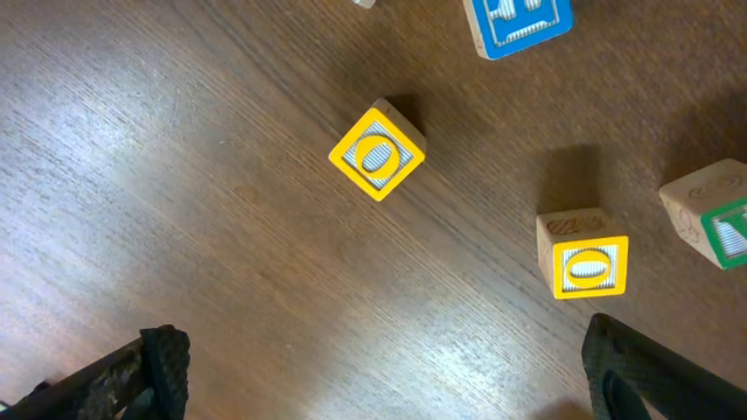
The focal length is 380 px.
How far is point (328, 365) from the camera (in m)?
0.26
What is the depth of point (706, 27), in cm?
15.1
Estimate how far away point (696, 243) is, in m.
0.17
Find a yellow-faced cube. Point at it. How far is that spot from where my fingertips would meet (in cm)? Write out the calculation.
Where the fingertips would meet: at (369, 344), depth ≈ 9.5 cm
Yellow-faced cube: at (377, 153), depth ≈ 15.9 cm
Forward = object depth - fingertip depth = 15.9 - 9.5 = 6.4 cm
Right of the fingertips ≈ 0.3 cm
Down from the fingertips ≈ -5.8 cm
Total distance = √(forward² + right² + down²) = √(6.4² + 0.3² + (-5.8)²) = 8.6 cm
